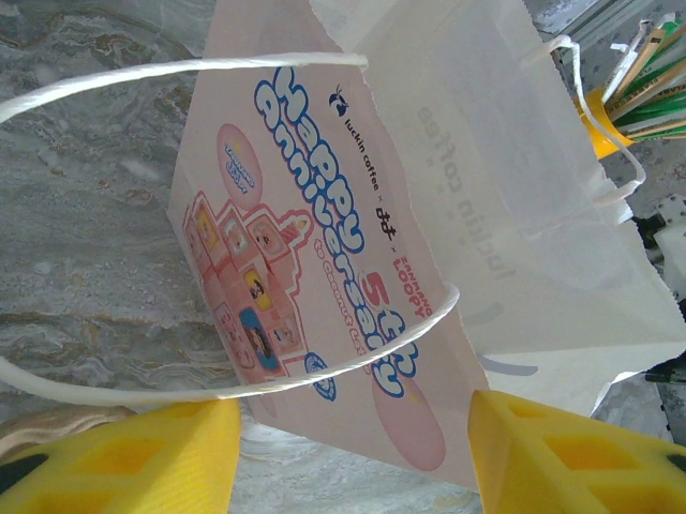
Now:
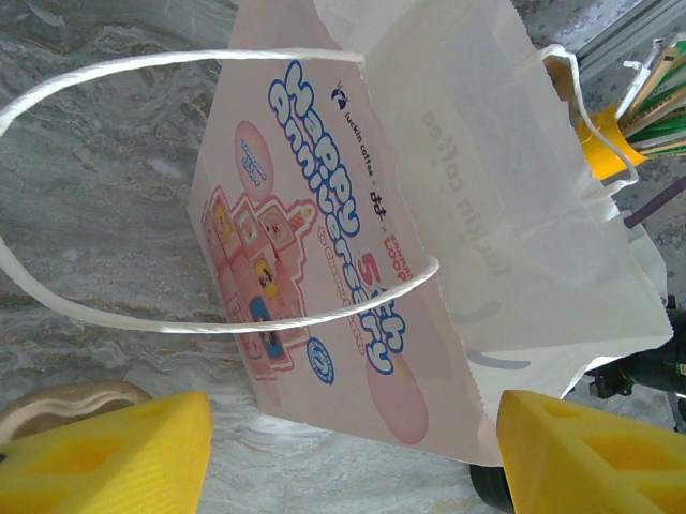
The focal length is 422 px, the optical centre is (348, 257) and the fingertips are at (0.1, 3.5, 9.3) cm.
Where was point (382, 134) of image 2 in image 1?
[390, 146]
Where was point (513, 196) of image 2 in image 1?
[518, 197]
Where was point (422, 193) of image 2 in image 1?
[418, 192]
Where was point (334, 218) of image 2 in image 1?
[334, 232]
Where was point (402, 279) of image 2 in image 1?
[415, 303]
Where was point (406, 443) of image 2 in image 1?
[420, 469]
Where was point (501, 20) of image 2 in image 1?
[504, 10]
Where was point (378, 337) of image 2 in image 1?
[386, 359]
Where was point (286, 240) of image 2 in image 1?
[279, 251]
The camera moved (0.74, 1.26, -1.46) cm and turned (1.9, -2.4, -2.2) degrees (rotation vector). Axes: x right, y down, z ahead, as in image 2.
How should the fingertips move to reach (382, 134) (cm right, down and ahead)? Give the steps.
In image 1: (390, 146)
Lens distortion: small
With the camera's turn undone = (390, 146) rotated by (-1.9, 2.4, 2.2) degrees = (411, 162)
Parallax in x = 411 - 382 = 29 px
Pixels from centre = 411 - 348 = 63 px
Depth = (focal length * move right - pixels from centre * move ahead) / parallax = (422 * 0.74 - 63 * (-1.46)) / 29 = (312.28 - (-91.98)) / 29 = 404.26 / 29 = 13.9 cm
Right of the camera = (x - centre x) * depth / focal length = (382 - 348) * 13.9 / 422 = 1.1 cm
Down from the camera = (y - centre y) * depth / focal length = (134 - 257) * 13.9 / 422 = -4.1 cm
From the fingertips = (right, down, depth) - fingertips = (1.1, -4.1, 13.9) - (0.1, 3.5, 9.3) = (1.0, -7.6, 4.6) cm
Between the fingers? no
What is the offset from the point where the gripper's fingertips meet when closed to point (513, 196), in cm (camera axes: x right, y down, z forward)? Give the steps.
In image 1: (518, 197)
Lens distortion: small
With the camera's turn undone = (518, 197) rotated by (-1.9, 2.4, 2.2) degrees = (540, 217)
Parallax in x = 540 - 513 = 27 px
Pixels from centre = 540 - 348 = 192 px
Depth = (focal length * move right - pixels from centre * move ahead) / parallax = (422 * 0.74 - 192 * (-1.46)) / 27 = (312.28 - (-280.32)) / 27 = 592.6 / 27 = 21.9 cm
Right of the camera = (x - centre x) * depth / focal length = (513 - 348) * 21.9 / 422 = 8.6 cm
Down from the camera = (y - centre y) * depth / focal length = (196 - 257) * 21.9 / 422 = -3.2 cm
From the fingertips = (right, down, depth) - fingertips = (8.6, -3.2, 21.9) - (0.1, 3.5, 9.3) = (8.5, -6.7, 12.6) cm
Between the fingers? no
